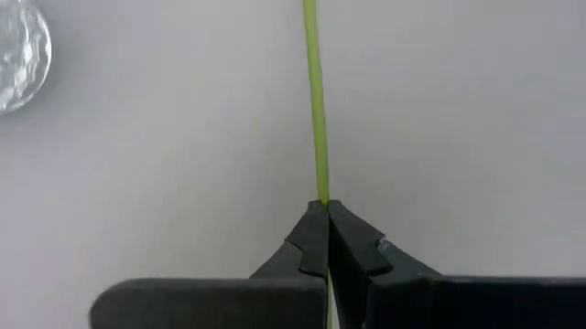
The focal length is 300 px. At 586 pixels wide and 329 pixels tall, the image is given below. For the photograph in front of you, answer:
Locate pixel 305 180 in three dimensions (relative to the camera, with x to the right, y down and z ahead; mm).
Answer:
(5, 6, 143)

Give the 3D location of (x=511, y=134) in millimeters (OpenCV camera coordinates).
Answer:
(110, -17, 150)

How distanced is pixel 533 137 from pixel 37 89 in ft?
0.774

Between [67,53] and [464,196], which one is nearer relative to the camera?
[67,53]

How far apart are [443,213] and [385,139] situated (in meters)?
0.049

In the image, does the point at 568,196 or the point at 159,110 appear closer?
the point at 159,110

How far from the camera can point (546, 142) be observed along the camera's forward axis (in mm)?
151

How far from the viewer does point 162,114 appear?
0.135m

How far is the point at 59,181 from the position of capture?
13.1 centimetres

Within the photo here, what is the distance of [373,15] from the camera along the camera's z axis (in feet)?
0.459

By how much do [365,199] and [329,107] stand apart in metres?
0.049

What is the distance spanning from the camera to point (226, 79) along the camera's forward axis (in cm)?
13.7

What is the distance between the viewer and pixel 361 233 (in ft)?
0.254

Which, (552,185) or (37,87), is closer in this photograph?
(37,87)

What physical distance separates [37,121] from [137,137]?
4.2 cm

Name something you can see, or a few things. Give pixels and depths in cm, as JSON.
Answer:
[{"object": "thin stem", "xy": [319, 186], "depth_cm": 14.4}]

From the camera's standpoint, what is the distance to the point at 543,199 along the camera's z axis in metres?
0.155

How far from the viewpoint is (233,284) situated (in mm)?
36
